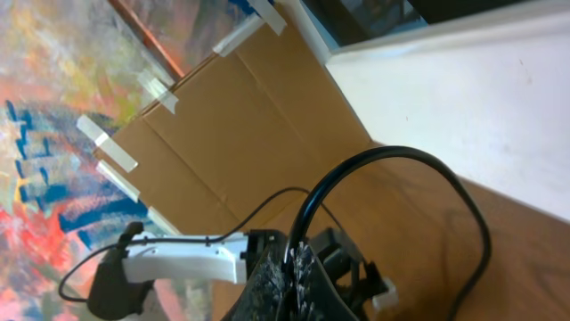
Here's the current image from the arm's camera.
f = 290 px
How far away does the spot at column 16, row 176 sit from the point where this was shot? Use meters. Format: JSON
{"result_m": 0.943}
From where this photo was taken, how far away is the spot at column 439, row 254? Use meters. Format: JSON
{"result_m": 0.589}
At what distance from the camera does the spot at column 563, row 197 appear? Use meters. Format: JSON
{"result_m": 0.466}
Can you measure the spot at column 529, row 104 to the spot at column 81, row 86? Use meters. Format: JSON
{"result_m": 1.120}
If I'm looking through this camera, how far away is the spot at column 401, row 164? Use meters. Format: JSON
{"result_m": 0.898}
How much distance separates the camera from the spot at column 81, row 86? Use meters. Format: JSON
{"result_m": 0.909}
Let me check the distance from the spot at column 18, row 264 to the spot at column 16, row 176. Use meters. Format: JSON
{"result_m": 0.337}
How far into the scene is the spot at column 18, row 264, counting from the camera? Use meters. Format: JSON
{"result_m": 1.028}
